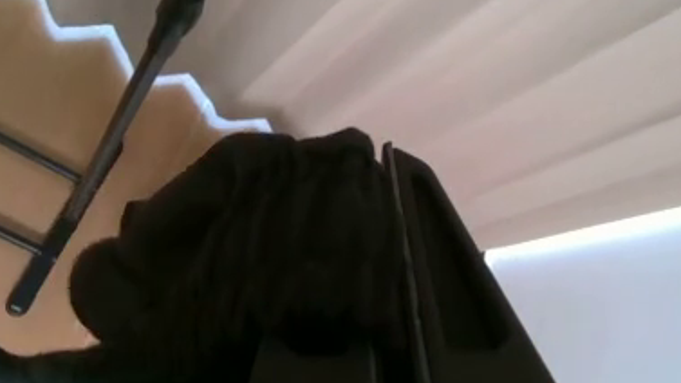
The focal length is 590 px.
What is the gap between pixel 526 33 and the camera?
3.005 ft

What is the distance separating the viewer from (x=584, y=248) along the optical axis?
122.2 cm

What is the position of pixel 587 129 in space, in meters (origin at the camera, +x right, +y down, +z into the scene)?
(0.443, -0.111, 1.053)

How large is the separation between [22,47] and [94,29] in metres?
0.150

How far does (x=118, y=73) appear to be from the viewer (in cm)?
121.9

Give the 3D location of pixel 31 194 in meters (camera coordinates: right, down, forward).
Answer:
(-0.582, 0.005, 1.083)

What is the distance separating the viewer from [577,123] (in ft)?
3.460

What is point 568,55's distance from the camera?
3.038 ft

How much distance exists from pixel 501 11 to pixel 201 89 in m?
0.742

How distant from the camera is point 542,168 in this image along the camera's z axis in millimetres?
1210

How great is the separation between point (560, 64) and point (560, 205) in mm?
418

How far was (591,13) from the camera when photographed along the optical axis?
0.842 m

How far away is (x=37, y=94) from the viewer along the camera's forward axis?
112.2 cm

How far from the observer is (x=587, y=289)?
117.9cm

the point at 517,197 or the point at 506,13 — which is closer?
the point at 506,13

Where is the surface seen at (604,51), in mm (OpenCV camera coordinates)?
(399, -212, 891)

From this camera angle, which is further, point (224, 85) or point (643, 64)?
point (224, 85)

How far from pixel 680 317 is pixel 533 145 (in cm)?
39.7

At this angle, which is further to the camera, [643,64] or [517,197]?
[517,197]

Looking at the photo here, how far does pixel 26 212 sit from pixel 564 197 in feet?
3.534

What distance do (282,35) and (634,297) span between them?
83.0 cm
